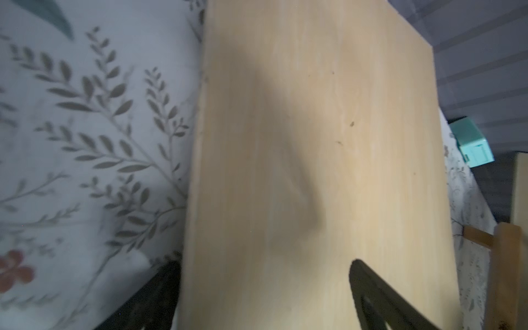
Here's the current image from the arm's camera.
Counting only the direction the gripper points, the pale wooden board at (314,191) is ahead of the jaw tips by 3.8 cm.
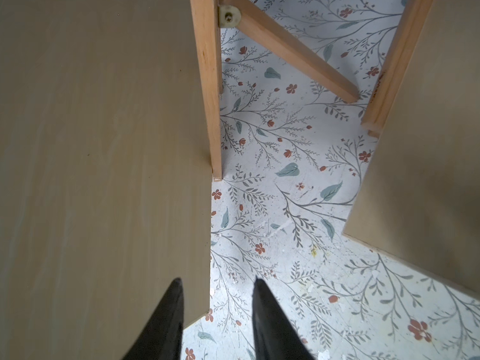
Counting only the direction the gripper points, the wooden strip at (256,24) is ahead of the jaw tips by 13.3 cm.
